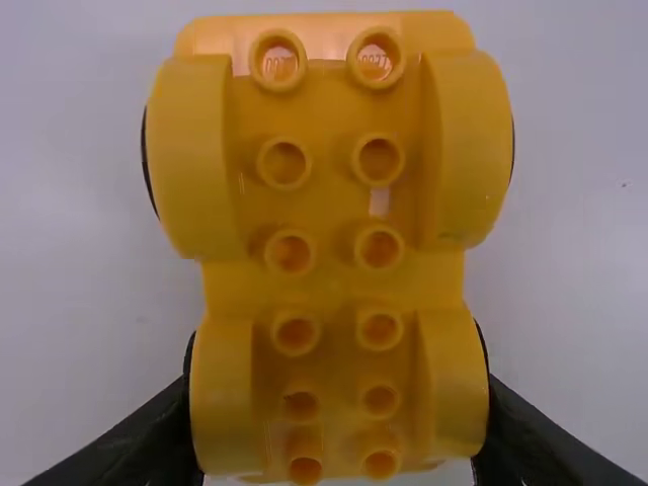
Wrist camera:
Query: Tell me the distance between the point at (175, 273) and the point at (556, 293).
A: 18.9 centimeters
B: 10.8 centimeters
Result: B
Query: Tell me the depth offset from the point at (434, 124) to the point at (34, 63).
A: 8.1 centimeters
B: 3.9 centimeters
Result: B
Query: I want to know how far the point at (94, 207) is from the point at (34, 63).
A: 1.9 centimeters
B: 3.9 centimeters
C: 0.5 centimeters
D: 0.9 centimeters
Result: B
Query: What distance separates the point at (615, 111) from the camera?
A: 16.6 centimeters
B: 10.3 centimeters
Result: B
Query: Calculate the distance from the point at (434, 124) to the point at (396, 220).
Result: 1.8 centimeters.
